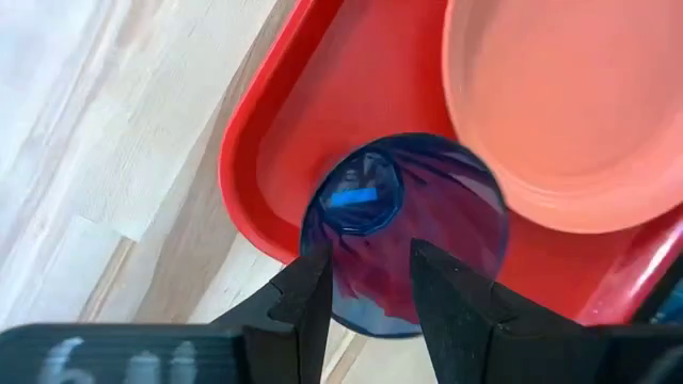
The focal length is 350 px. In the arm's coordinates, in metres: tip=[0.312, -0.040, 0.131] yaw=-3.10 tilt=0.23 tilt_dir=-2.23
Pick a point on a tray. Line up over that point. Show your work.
Tray: at (345, 90)
Spot straight below the gripper: (328, 187)
Gap right in the picture ≈ 0.012 m
Gap up in the picture ≈ 0.069 m
Picture right, in the arm's axes = (cos(yaw), sin(yaw)) = (cos(-3.10), sin(-3.10)) = (-0.999, -0.042)
Picture up, in the arm's axes = (-sin(yaw), cos(yaw)) = (0.042, -0.999)
Move = gap right × picture right + gap up × picture up = 0.012 × (-0.999, -0.042) + 0.069 × (0.042, -0.999) = (-0.009, -0.069) m
Goal = tip + move = (0.312, -0.040) + (-0.009, -0.069) = (0.303, -0.109) m
Length of the move = √((-0.009)² + (-0.069)²) = 0.070 m
Lined up to begin with (within 0.02 m)? 0.070 ≥ 0.02, so no
